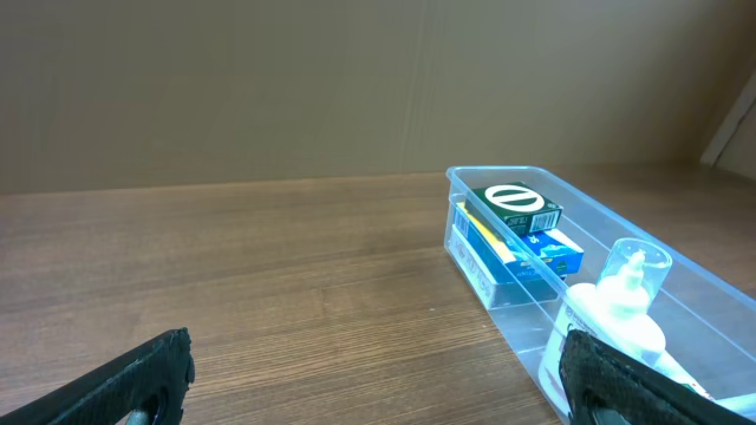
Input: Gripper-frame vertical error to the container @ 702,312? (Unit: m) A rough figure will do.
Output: 0.12 m down
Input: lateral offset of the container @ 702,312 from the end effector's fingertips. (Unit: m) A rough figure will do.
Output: 0.24 m right
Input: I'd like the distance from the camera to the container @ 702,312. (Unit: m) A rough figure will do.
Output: about 0.28 m
